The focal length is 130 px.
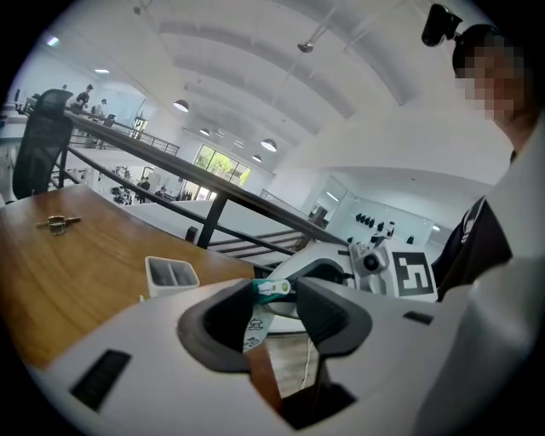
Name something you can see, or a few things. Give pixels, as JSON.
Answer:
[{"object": "zipper pouch", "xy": [255, 325]}]

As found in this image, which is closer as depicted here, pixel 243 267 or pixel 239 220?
pixel 243 267

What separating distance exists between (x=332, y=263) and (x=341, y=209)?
14.394 feet

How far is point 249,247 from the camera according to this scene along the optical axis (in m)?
2.357

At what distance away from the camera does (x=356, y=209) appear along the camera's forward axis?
3.741 meters

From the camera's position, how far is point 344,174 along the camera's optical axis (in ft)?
11.097

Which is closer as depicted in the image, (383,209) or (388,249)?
(388,249)

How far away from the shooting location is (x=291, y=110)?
10.755 ft

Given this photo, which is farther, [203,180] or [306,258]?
[203,180]

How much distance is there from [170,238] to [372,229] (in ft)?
13.710

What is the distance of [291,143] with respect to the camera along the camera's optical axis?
5154mm

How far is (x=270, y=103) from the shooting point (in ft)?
10.728

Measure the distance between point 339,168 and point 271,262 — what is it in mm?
2439

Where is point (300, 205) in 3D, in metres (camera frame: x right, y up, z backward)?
(0.797, 0.312, -3.560)

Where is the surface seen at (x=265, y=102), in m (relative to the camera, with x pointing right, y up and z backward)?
(-0.214, 3.640, -3.277)

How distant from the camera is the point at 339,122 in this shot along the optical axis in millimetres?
2867

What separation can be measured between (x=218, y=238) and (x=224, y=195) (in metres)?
1.774

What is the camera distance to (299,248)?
2.644 m
